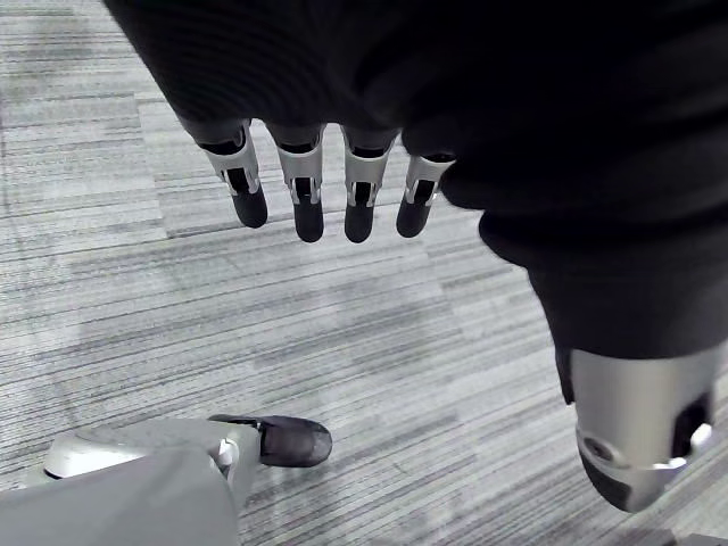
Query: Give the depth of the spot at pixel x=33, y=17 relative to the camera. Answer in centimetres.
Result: About 61.4 cm
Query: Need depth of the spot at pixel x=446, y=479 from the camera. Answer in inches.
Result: About 21.4 in
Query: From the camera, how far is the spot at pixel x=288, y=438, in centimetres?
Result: About 46.0 cm
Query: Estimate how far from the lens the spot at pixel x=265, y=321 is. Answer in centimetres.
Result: About 55.9 cm
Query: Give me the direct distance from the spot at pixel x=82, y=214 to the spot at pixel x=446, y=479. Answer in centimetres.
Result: About 70.6 cm
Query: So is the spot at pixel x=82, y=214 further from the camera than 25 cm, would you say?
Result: Yes
